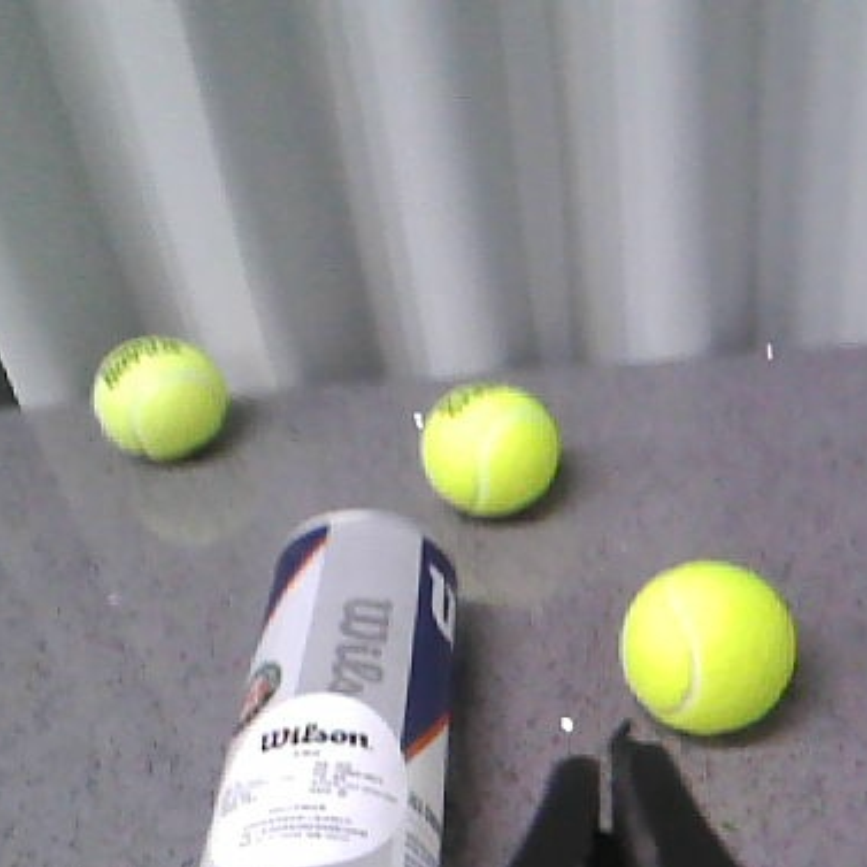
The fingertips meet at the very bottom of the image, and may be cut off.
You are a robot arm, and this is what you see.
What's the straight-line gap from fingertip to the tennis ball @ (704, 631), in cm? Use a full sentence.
From the end effector fingertips to the tennis ball @ (704, 631) it is 30.1 cm.
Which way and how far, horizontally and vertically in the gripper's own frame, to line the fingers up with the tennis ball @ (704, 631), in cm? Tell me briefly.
Go 3.6 cm right and 11.1 cm down.
